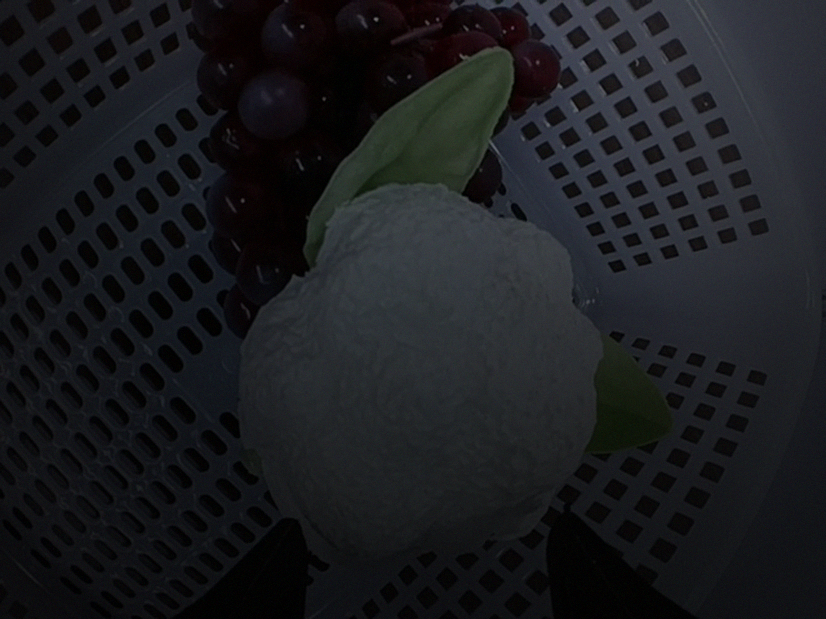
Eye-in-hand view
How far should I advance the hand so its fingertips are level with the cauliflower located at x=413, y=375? The cauliflower located at x=413, y=375 is 7 millimeters ahead.
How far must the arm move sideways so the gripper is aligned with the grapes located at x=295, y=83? Something like 33 millimeters left.
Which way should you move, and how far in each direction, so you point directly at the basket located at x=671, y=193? Just 95 millimeters right and 68 millimeters up.
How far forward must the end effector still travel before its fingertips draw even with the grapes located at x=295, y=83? Around 49 millimeters forward.
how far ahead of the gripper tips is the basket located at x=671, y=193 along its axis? About 89 millimeters.
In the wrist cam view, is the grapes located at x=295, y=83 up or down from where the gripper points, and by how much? Looks like 99 millimeters up.
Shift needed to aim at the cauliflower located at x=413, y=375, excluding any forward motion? 3 millimeters left and 43 millimeters up, then it's aligned.
